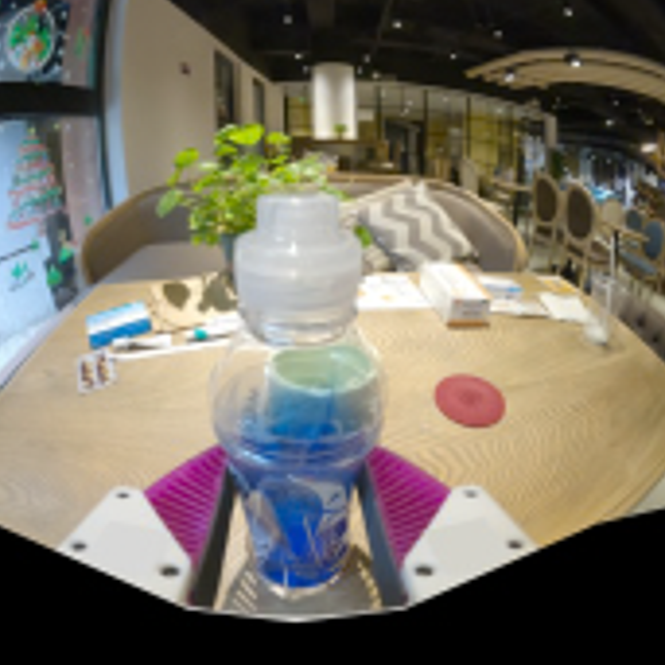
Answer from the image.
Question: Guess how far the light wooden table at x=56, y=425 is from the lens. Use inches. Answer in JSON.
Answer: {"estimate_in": 11.0}

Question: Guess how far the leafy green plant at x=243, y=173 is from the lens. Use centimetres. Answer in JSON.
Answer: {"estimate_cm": 47.4}

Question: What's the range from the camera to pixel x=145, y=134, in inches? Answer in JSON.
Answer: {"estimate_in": 63.9}

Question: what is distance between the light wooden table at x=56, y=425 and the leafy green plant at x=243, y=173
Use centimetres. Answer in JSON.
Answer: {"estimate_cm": 44.6}

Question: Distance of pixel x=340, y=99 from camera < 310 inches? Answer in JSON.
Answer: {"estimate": true}

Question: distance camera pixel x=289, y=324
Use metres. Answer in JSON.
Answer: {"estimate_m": 0.091}

